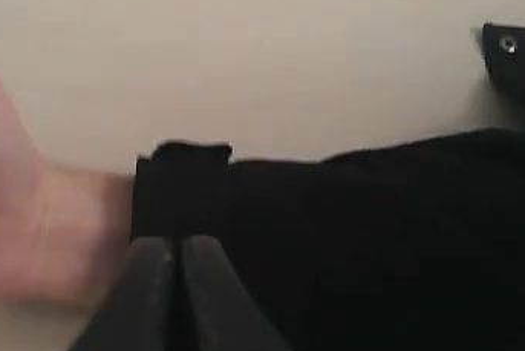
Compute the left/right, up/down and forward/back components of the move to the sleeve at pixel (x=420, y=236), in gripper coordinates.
4.3 inches to the right, 4.1 inches down and 7.3 inches forward
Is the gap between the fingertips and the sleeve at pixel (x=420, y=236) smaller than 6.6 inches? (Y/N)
N
